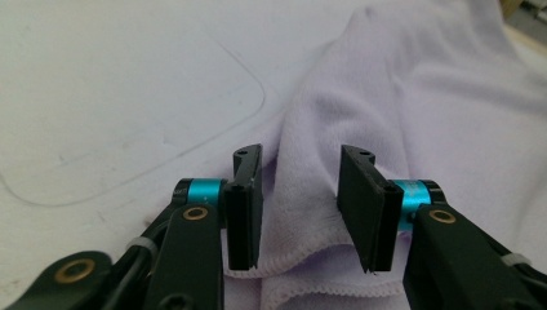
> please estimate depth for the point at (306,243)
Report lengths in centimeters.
9.7 centimeters.
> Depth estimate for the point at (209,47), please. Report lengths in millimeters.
207 millimeters.
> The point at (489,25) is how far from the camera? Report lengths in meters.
0.277 meters.
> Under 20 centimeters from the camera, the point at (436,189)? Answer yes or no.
Yes.
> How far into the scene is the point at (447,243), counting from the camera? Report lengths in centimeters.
6.1 centimeters.
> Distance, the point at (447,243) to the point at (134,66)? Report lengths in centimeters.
19.0 centimeters.
